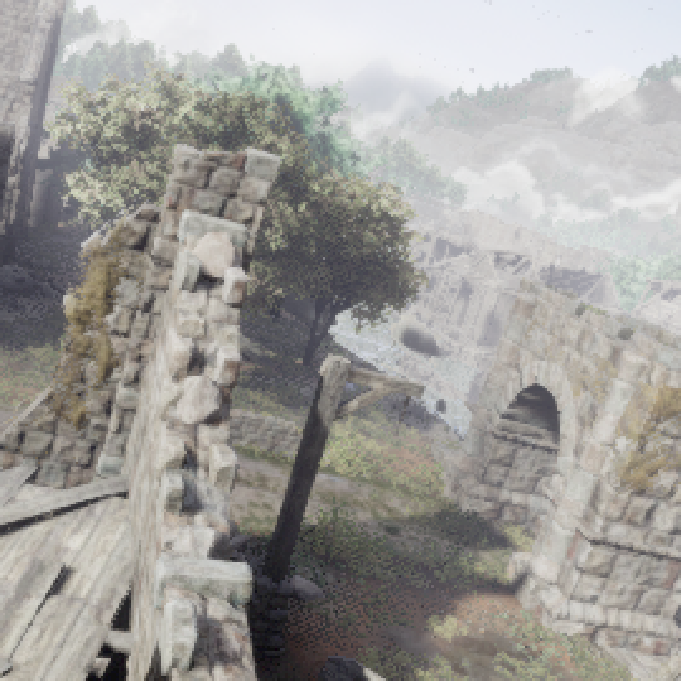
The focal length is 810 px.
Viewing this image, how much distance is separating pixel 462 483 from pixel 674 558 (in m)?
6.59

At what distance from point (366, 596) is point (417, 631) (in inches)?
50.7

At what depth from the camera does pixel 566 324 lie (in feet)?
61.9

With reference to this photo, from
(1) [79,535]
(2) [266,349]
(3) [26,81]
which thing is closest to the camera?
(1) [79,535]

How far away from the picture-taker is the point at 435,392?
1982 inches

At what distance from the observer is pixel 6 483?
34.1 feet

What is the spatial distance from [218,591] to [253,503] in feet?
34.9

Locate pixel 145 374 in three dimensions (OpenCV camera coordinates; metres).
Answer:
(-2.75, 0.54, 11.42)

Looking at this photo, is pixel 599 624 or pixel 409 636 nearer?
pixel 409 636

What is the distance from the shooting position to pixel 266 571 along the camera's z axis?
12076 millimetres

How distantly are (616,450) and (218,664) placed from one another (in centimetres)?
1140

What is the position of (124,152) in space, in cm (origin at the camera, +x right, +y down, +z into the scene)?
(-859, -727, 3340)

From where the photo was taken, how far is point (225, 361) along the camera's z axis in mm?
9352

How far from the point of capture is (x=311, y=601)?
14.1 m

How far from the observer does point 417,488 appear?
21.8 metres

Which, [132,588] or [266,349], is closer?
[132,588]

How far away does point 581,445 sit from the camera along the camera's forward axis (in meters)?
16.8

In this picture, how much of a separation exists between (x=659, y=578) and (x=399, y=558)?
531cm

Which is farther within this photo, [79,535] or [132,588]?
[79,535]

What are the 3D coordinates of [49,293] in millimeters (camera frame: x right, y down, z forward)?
(-11817, -1703, 33287)

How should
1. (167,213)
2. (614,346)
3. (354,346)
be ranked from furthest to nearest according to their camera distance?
(354,346)
(614,346)
(167,213)

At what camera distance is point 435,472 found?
73.7 feet

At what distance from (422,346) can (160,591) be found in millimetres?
53075
